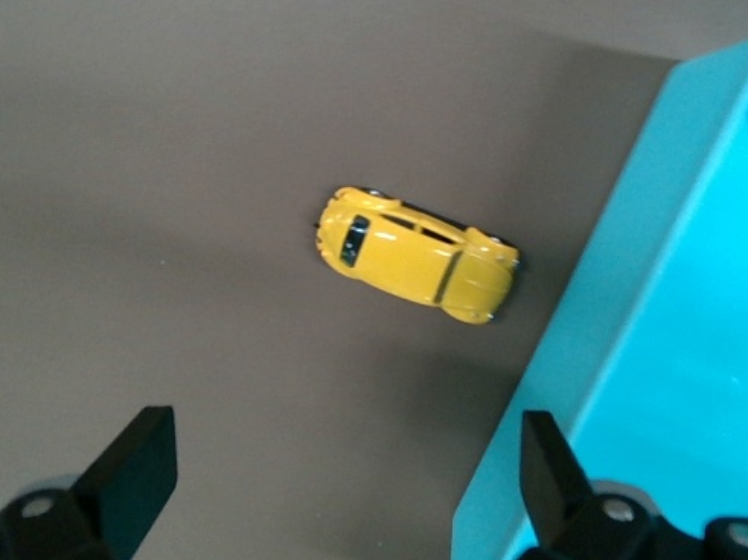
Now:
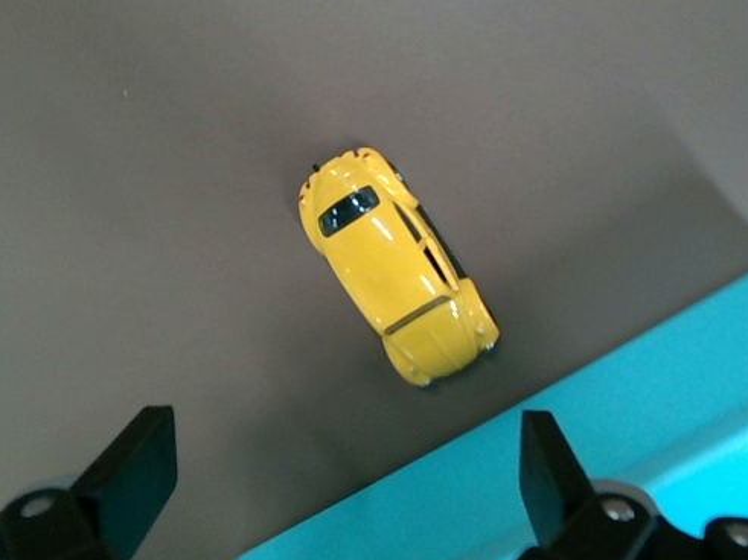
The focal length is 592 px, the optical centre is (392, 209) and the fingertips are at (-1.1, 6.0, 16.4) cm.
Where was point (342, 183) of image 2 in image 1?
[340, 223]
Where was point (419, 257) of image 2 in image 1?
[421, 238]
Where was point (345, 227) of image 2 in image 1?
[360, 251]
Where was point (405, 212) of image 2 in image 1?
[393, 214]
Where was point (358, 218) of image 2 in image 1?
[365, 239]
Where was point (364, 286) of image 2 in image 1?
[400, 282]
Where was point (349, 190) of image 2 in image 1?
[348, 225]
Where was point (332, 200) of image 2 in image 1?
[341, 239]
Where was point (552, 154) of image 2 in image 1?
[465, 104]
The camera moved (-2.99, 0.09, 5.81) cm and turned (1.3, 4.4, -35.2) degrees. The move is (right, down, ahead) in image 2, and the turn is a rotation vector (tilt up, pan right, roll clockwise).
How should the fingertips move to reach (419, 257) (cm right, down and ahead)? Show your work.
In image 1: (421, 238)
Lens distortion: small
Corrected for the turn = (421, 238) rotated by (-1.3, -4.4, 35.2) degrees = (352, 249)
Disparity in x = 352 - 419 = -67 px
Pixels from centre = 352 - 392 = -40 px
Depth = (focal length × move right - pixels from centre × move ahead) / disparity = (592 × (-2.99) - (-40) × 5.81) / (-67) = (-1770.08 - (-232.4)) / (-67) = -1537.68 / (-67) = 23.0 cm
Right of the camera = (x - centre x) × depth / focal length = (419 - 392) × 23.0 / 592 = 1.0 cm
Down from the camera = (y - centre y) × depth / focal length = (257 - 209) × 23.0 / 592 = 1.9 cm
Offset = (right, down, depth) - fingertips = (1.0, 1.9, 23.0) - (-1.1, 6.0, 16.4) = (2.1, -4.1, 6.6) cm
Between the fingers? no
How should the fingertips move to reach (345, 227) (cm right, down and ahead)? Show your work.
In image 1: (360, 251)
Lens distortion: small
Corrected for the turn = (360, 251) rotated by (-1.3, -4.4, 35.2) degrees = (294, 224)
Disparity in x = 294 - 345 = -51 px
Pixels from centre = 294 - 392 = -98 px
Depth = (focal length × move right - pixels from centre × move ahead) / disparity = (592 × (-2.99) - (-98) × 5.81) / (-51) = (-1770.08 - (-569.38)) / (-51) = -1200.7 / (-51) = 23.5 cm
Right of the camera = (x - centre x) × depth / focal length = (345 - 392) × 23.5 / 592 = -1.9 cm
Down from the camera = (y - centre y) × depth / focal length = (227 - 209) × 23.5 / 592 = 0.7 cm
Offset = (right, down, depth) - fingertips = (-1.9, 0.7, 23.5) - (-1.1, 6.0, 16.4) = (-0.8, -5.3, 7.1) cm
Between the fingers? no
